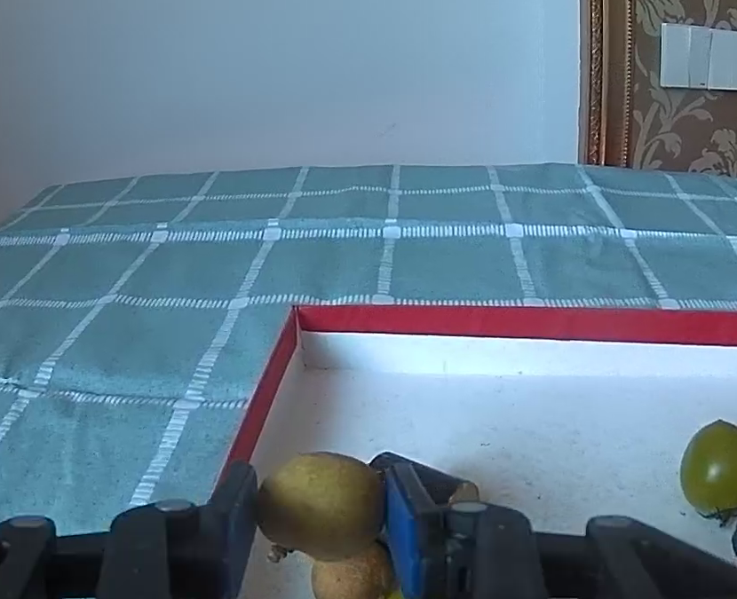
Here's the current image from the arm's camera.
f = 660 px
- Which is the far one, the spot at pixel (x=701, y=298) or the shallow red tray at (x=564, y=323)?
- The spot at pixel (x=701, y=298).
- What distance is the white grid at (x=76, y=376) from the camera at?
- 0.327 m.
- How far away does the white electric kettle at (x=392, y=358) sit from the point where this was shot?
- I don't see any white electric kettle in this image.
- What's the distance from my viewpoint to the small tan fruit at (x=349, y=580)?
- 0.185 m.
